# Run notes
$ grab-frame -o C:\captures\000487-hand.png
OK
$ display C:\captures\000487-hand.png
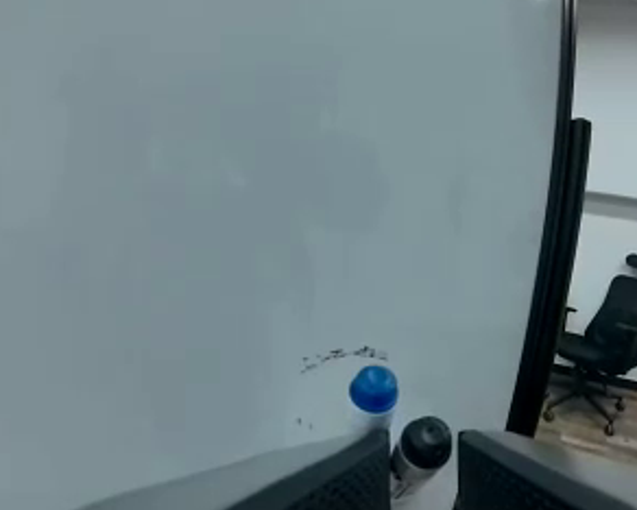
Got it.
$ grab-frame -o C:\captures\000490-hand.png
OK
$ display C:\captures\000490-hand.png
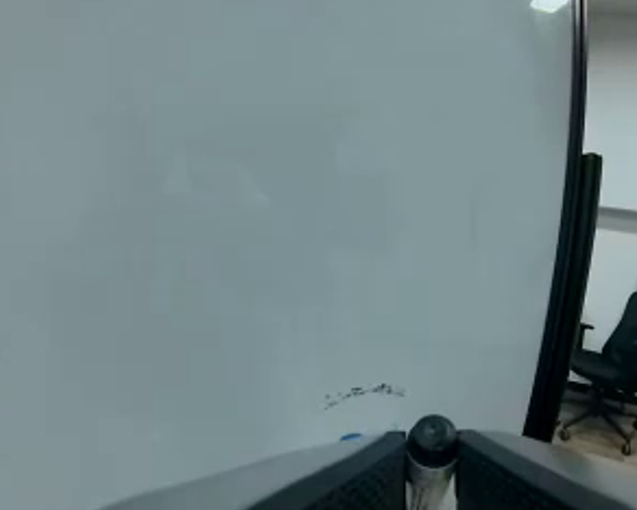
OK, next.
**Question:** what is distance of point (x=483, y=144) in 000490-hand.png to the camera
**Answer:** 184 millimetres

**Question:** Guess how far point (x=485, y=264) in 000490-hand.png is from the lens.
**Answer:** 196 millimetres

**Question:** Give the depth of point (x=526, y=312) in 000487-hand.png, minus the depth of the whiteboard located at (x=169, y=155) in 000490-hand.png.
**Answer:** 93 millimetres

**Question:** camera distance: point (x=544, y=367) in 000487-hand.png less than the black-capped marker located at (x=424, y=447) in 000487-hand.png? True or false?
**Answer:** false

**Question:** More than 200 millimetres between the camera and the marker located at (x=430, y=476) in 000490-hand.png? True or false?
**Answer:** false

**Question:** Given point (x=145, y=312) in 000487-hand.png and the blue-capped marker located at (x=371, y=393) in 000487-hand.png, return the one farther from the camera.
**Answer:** point (x=145, y=312) in 000487-hand.png

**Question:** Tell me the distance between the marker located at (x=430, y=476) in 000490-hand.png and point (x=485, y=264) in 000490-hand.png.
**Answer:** 146 millimetres

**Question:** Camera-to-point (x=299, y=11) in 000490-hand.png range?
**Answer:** 141 millimetres

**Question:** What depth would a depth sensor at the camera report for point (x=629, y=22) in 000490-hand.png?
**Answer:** 1528 millimetres

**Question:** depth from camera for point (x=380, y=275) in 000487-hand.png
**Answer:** 170 millimetres

